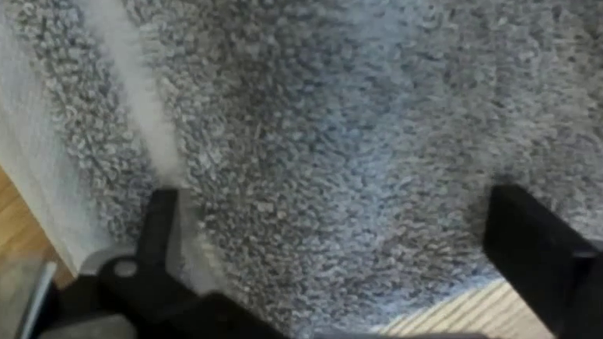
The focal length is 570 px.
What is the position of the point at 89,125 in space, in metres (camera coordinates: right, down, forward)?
(-0.057, -0.012, 0.148)

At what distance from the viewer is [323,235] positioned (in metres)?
0.17

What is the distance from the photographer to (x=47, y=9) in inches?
5.38

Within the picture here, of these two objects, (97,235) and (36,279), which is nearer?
(36,279)

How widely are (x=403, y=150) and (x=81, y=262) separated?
3.83 inches

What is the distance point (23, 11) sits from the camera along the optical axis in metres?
0.14

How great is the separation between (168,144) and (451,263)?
9.3 centimetres

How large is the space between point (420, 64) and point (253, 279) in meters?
0.08

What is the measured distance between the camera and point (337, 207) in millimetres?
167

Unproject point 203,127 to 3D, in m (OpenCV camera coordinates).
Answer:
(-0.027, -0.012, 0.156)

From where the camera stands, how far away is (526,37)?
0.16m

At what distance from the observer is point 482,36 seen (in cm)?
15.7

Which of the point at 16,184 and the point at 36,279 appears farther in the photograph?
the point at 16,184

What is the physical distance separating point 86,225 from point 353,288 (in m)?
0.08

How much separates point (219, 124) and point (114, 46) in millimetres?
35

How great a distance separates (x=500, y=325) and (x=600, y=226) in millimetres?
48

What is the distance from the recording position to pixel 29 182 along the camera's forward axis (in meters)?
0.15

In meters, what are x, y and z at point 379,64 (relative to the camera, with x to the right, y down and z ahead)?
(0.021, -0.028, 0.155)

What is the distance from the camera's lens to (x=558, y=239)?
13.6 centimetres

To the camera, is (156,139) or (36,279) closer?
(36,279)

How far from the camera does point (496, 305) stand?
200mm
